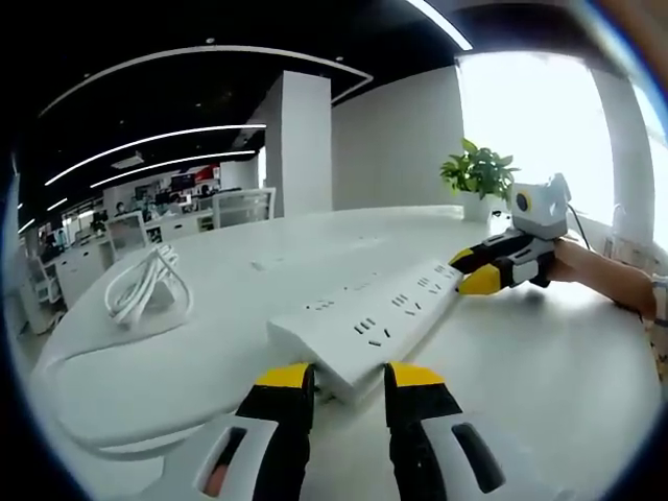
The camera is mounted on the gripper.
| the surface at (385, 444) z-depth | 86 mm |
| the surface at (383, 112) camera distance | 2502 mm |
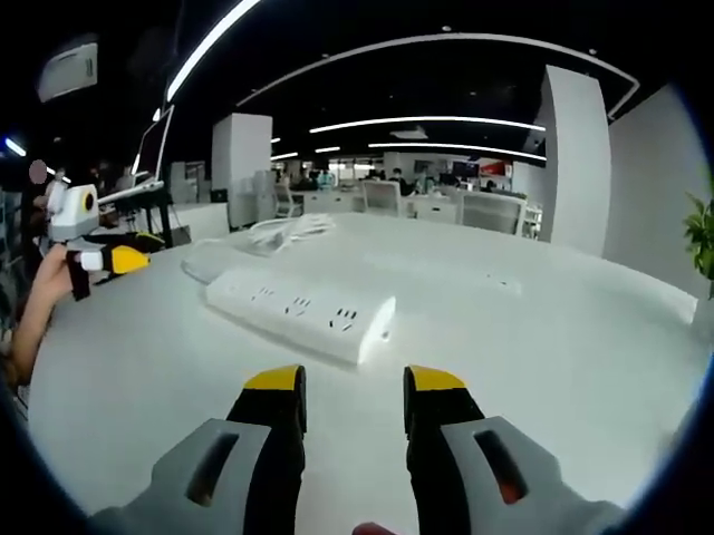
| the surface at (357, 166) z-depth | 4892 mm |
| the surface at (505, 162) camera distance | 3911 mm |
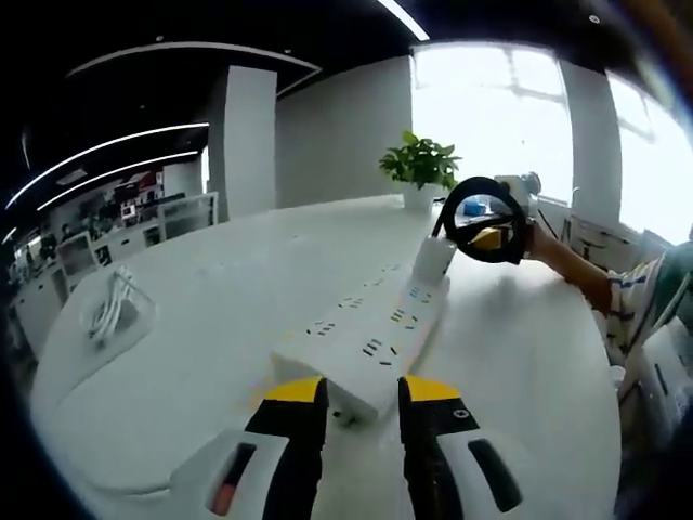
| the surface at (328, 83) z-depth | 2327 mm |
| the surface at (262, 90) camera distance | 2020 mm |
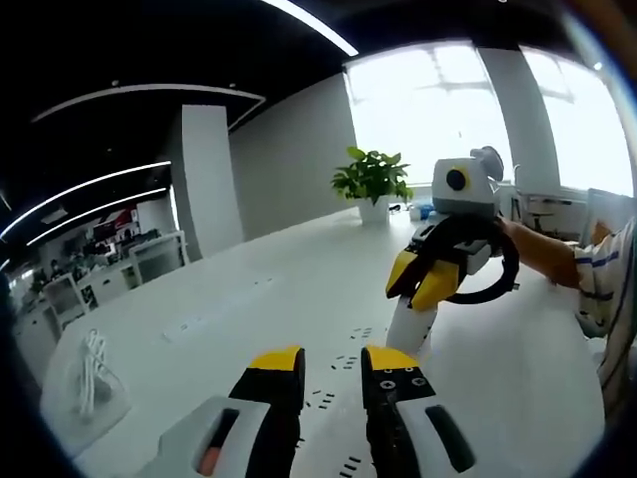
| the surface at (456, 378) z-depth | 135 mm |
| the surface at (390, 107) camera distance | 1898 mm |
